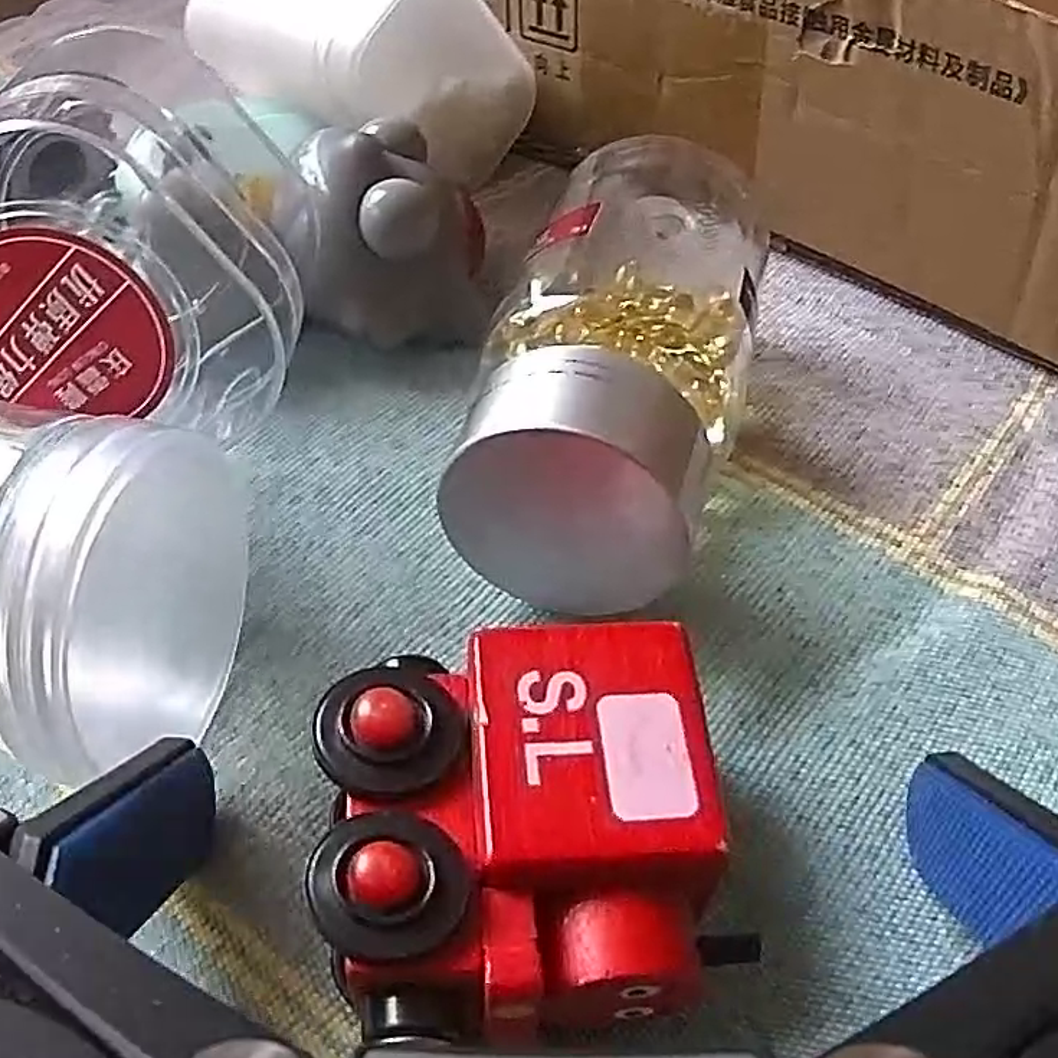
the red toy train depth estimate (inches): 4.6
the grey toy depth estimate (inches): 8.1
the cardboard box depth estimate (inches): 7.6
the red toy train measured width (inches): 1.9
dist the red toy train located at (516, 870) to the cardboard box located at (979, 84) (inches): 6.8
